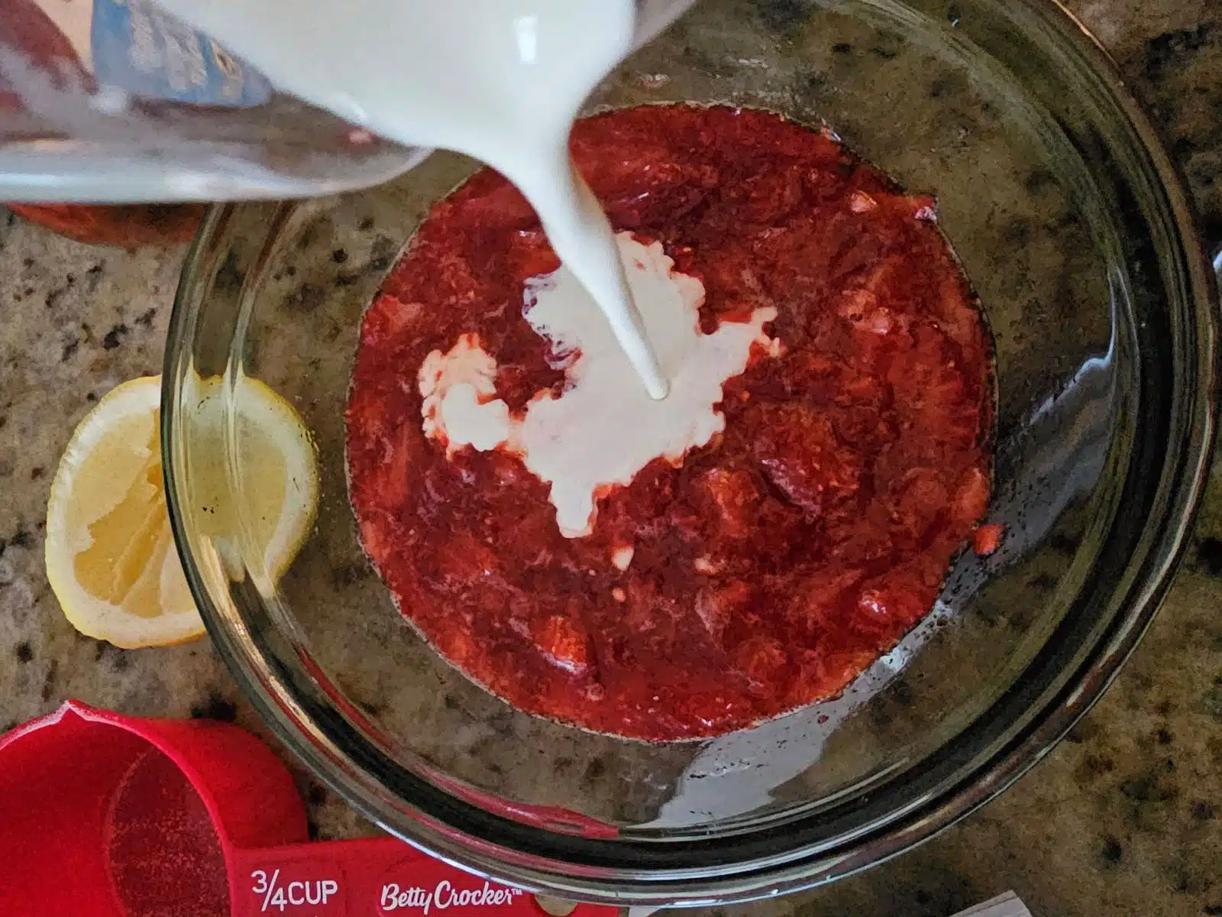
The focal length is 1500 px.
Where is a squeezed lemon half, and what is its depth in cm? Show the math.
Location: (134, 516)
Opposite edges: (54, 590), (299, 419)
Span in pixels = sqrt((299 - 54)^2 + (590 - 419)^2) = 299 px
Real span: about 6.4 cm
Depth = focal length * real span / span in pixels = 1500 * 6.4 / 299 = 32.1 cm
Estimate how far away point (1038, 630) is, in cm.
27.4
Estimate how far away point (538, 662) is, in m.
0.303
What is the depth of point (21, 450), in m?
0.343
